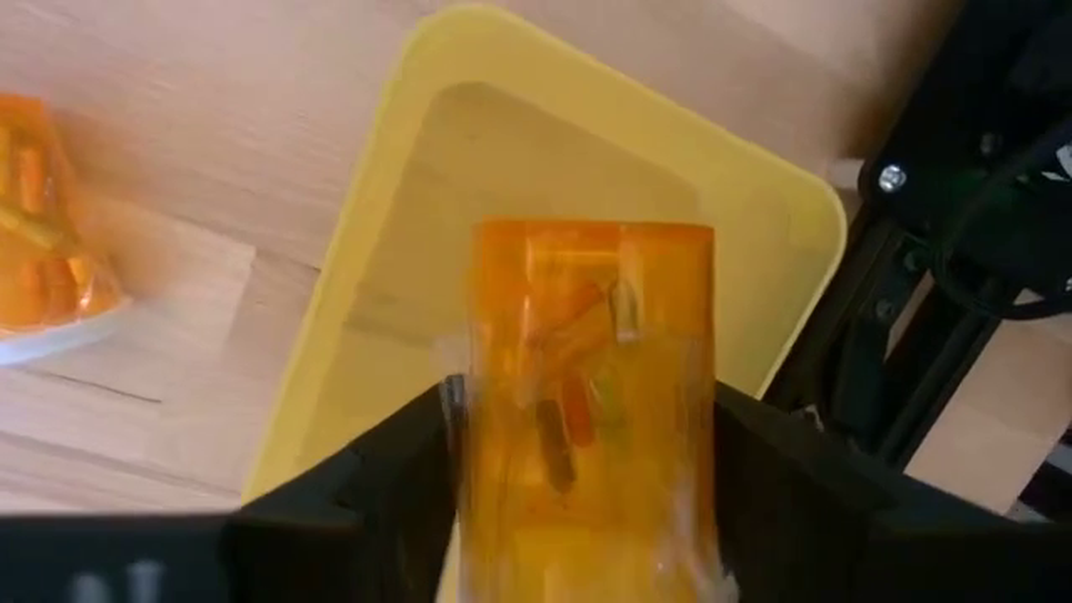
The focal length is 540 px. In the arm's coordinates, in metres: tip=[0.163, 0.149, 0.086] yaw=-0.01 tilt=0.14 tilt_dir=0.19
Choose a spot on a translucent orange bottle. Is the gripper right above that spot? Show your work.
Translucent orange bottle: pixel (590, 386)
Going straight down, the gripper lands at: (587, 395)
Error right in the picture ≈ -0.005 m
Error up in the picture ≈ 0.012 m
Picture right, in the arm's axes = (cos(yaw), sin(yaw)) = (cos(-0.01), sin(-0.01)) = (1.000, -0.010)
Picture up, in the arm's axes = (-sin(yaw), cos(yaw)) = (0.010, 1.000)
Move = error right * picture right + error up * picture up = -0.005 * (1.000, -0.010) + 0.012 * (0.010, 1.000) = (-0.005, 0.012) m
New position = tip + move = (0.163, 0.149) + (-0.005, 0.012) = (0.158, 0.161) m
Length of the move = sqrt((-0.005)^2 + 0.012^2) = 0.013 m
Lined up (within 0.02 m)? 0.013 < 0.02, so yes
